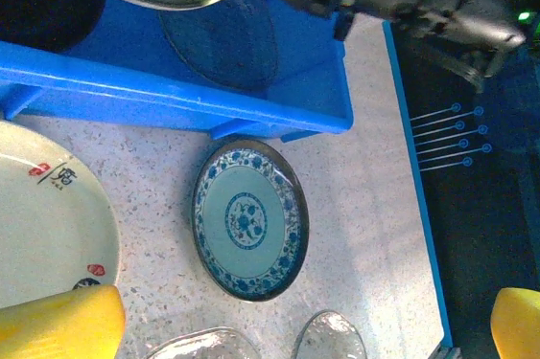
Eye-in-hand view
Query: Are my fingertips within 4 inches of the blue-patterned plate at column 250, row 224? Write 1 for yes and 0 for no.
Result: 0
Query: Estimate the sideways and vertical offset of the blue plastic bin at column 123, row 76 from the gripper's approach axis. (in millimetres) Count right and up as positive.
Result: [-90, 32]
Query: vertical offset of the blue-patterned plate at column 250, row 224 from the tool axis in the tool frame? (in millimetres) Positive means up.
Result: -136
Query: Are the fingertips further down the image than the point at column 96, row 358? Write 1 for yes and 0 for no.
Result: 0
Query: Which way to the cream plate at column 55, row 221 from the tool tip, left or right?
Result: left
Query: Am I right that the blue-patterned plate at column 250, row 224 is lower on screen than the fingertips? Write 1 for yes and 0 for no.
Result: 0
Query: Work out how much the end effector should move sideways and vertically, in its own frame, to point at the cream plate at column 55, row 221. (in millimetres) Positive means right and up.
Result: [-156, -59]
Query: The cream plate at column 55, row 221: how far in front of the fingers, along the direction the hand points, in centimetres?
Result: 11.9
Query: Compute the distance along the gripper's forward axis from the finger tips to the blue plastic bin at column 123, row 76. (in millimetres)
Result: 112
